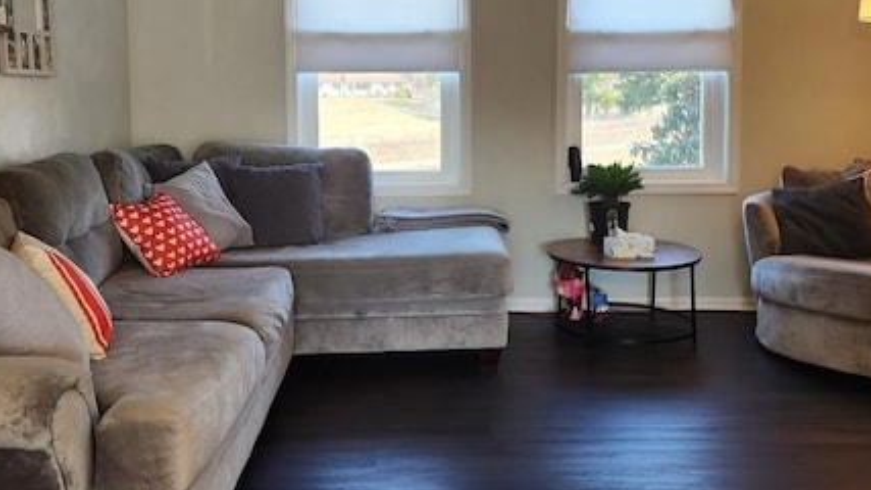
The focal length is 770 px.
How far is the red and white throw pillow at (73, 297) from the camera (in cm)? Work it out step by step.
Opposite edges: (18, 232), (107, 351)
Actual span ≈ 42.1 cm
Span in pixels = √((107 − 18)² + (351 − 232)²) = 149 px
Depth = focal length × actual span / span in pixels = 770 × 42.1 / 149 = 217.6 cm
